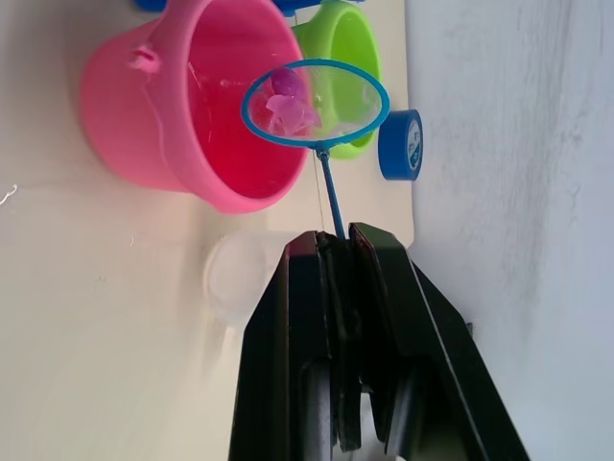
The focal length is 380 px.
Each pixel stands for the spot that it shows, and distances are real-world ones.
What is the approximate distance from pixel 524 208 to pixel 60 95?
76.5 cm

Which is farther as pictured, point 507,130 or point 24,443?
point 507,130

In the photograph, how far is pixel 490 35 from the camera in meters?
0.64

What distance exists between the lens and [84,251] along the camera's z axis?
0.22 meters

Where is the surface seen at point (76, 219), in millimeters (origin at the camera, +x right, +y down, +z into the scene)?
(-131, -4, 213)

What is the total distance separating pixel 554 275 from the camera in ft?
2.46

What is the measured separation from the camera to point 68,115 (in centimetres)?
20.5

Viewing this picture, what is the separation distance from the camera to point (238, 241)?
0.33 metres

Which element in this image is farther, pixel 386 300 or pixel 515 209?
pixel 515 209

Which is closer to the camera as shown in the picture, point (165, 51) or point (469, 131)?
point (165, 51)

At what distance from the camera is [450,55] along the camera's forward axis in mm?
677

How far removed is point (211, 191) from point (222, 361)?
190 millimetres

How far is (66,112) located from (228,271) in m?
0.17

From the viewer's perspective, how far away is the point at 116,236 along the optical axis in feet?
0.77

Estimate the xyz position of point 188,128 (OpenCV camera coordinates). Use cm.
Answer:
(-5.5, -4.6, 17.5)

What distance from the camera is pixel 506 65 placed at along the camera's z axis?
2.115 ft

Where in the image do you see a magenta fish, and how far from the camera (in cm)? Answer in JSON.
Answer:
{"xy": [289, 108], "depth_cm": 19.6}

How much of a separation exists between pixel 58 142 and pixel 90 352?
124 millimetres
